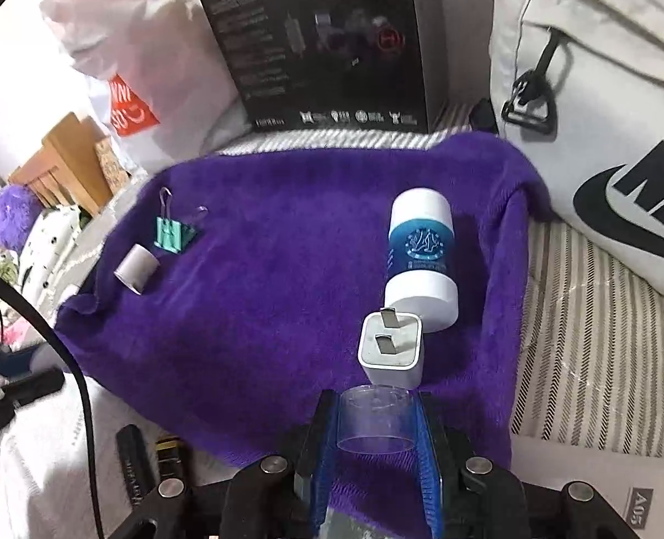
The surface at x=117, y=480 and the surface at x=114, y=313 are 14.4 cm apart.
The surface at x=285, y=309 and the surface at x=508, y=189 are 14.9 cm apart.
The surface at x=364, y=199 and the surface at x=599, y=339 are 18.0 cm apart.
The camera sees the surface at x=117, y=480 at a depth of 16.5 cm.
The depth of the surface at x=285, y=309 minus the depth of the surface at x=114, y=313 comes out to -5.3 cm.
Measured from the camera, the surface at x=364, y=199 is 24.2 cm away.
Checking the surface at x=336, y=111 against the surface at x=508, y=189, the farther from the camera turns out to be the surface at x=336, y=111.
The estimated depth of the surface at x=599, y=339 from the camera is 14.0 cm.
